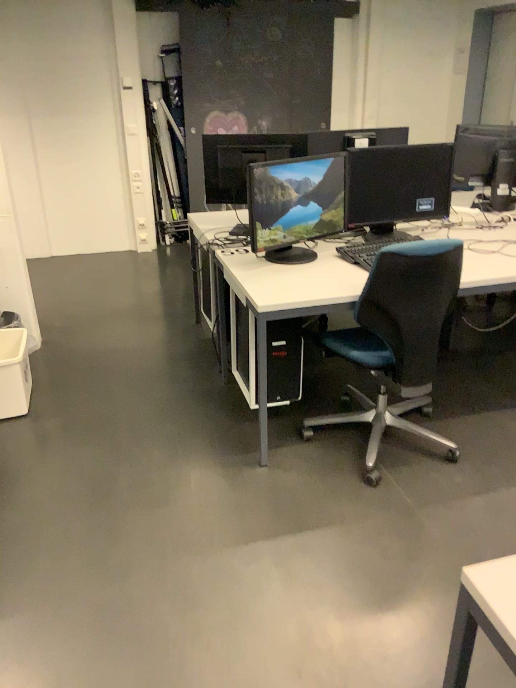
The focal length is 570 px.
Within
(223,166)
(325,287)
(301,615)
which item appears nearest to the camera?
(301,615)

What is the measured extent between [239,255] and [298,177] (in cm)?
45

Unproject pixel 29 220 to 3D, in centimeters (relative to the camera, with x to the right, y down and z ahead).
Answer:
(-165, -84, 414)

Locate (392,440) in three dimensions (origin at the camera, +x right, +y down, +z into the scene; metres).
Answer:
(0.61, 0.47, 2.57)

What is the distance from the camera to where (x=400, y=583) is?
184 centimetres

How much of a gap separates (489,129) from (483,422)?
1832mm

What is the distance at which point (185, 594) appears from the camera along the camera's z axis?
5.94ft

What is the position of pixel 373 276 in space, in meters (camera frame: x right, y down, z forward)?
(0.42, -0.22, 2.08)

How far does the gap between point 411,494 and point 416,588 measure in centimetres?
46

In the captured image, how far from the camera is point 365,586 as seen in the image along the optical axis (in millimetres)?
1829

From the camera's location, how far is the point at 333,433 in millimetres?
2639

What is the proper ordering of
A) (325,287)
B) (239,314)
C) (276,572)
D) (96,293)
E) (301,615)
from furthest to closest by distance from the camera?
(96,293) → (239,314) → (325,287) → (276,572) → (301,615)

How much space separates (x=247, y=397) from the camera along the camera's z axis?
107 inches

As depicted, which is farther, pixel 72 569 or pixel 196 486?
pixel 196 486

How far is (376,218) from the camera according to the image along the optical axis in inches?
110

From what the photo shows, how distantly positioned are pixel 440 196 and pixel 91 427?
203 centimetres

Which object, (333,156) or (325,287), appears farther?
(333,156)

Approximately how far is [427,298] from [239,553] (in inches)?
44.5

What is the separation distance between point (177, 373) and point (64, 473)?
3.09ft

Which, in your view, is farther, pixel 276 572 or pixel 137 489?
pixel 137 489

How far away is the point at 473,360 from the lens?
329cm

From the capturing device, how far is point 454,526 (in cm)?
206

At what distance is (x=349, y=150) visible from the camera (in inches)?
107
